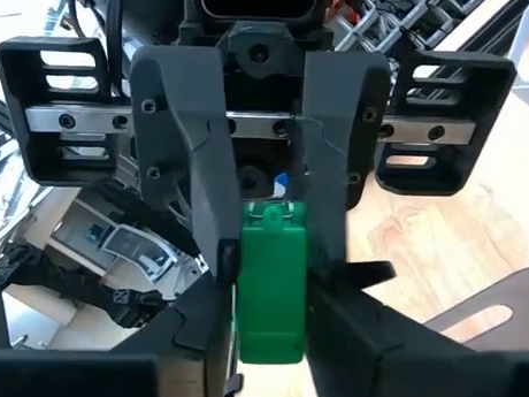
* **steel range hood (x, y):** not found
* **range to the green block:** 8.8 centimeters
